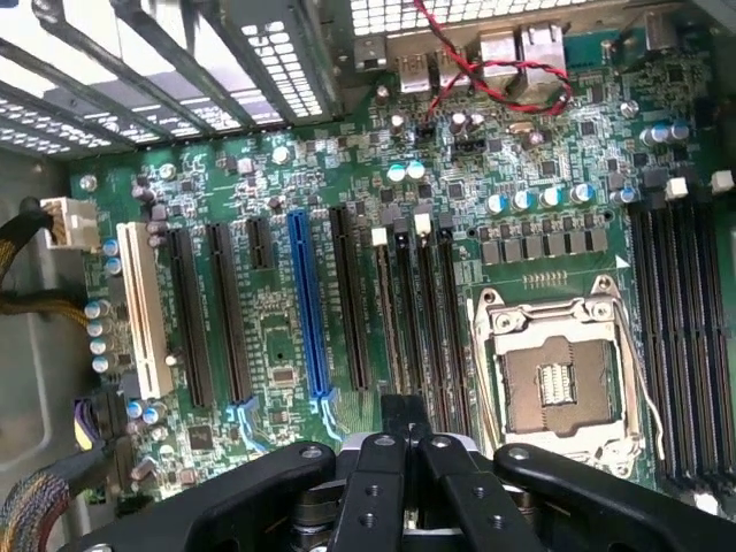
(1) Looking at this photo, is the empty square cpu socket at (558,385) or pixel (285,473) farther from where the picture was taken?
Solution: the empty square cpu socket at (558,385)
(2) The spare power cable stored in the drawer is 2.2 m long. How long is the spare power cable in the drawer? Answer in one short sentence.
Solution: The spare power cable is 2.2 m long.
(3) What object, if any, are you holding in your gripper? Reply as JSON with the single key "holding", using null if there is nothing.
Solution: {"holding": null}
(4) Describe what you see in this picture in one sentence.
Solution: A black gripper is positioned over a green computer motherboard with expansion slots, memory slots and a square metal-framed socket, mounted inside a metal case.
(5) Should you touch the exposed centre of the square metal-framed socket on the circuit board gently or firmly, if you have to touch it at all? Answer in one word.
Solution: Gently
(6) Is the separation between pixel (331,39) and the camera under 400 millimetres?
Solution: yes
